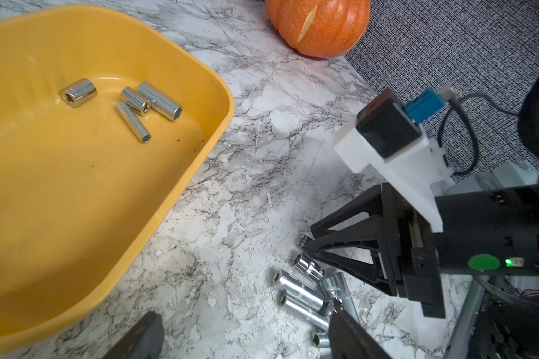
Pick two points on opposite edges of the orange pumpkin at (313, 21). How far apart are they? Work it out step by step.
Real size ≈ 18.2 cm
Edge pixels: (271, 21), (369, 21)
Apparent size = 369 − 271 = 98 px
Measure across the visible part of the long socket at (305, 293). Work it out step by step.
Real size ≈ 5.0 cm
Edge pixels: (274, 274), (323, 305)
Apparent size = √((323 − 274)² + (305 − 274)²) = 58 px
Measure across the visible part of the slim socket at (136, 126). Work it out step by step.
Real size ≈ 4.6 cm
Edge pixels: (118, 103), (148, 141)
Apparent size = √((148 − 118)² + (141 − 103)²) = 48 px
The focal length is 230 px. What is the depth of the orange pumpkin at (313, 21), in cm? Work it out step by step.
Distance = focal length × real size ÷ apparent size = 230 × 18.2 ÷ 98 = 42.7 cm
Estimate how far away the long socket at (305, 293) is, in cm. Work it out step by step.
Distance = focal length × real size ÷ apparent size = 230 × 5.0 ÷ 58 = 19.8 cm
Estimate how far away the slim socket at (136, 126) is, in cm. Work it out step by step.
Distance = focal length × real size ÷ apparent size = 230 × 4.6 ÷ 48 = 22.0 cm
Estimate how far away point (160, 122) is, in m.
0.237
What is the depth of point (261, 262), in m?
0.211
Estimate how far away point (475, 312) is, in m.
0.293
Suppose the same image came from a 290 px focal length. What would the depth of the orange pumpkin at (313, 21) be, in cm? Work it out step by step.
Distance = focal length × real size ÷ apparent size = 290 × 18.2 ÷ 98 = 53.9 cm
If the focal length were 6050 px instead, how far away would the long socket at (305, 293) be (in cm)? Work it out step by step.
Distance = focal length × real size ÷ apparent size = 6050 × 5.0 ÷ 58 = 521.6 cm
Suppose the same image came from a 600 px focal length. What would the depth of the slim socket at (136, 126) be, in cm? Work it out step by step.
Distance = focal length × real size ÷ apparent size = 600 × 4.6 ÷ 48 = 57.5 cm
